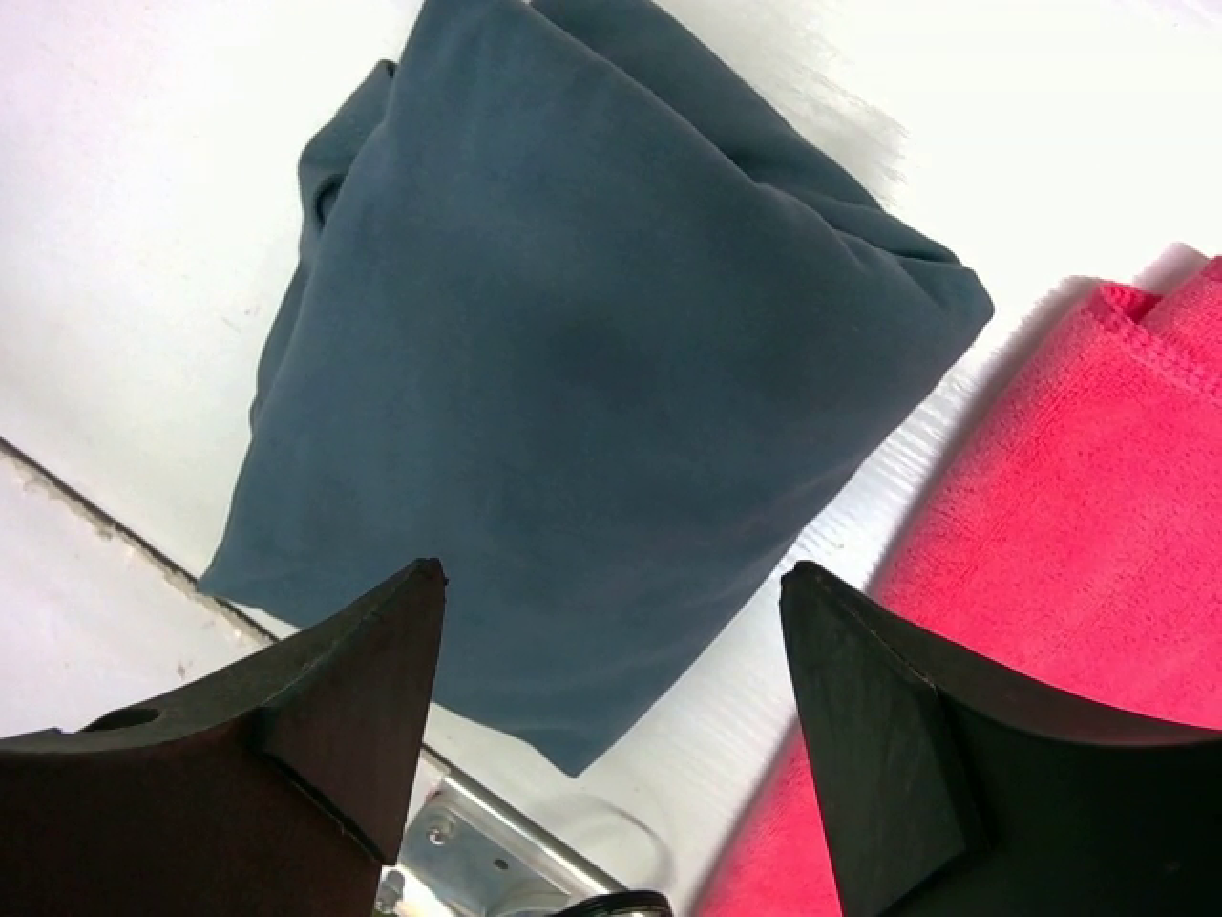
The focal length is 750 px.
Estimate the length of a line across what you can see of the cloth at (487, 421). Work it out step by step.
Physical size: about 20.3 cm
Edges: (328, 612), (759, 99)
Apparent size = sqrt((759 - 328)^2 + (612 - 99)^2) = 670 px
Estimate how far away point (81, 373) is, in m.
0.296
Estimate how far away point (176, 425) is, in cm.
29.2
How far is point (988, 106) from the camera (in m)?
0.185
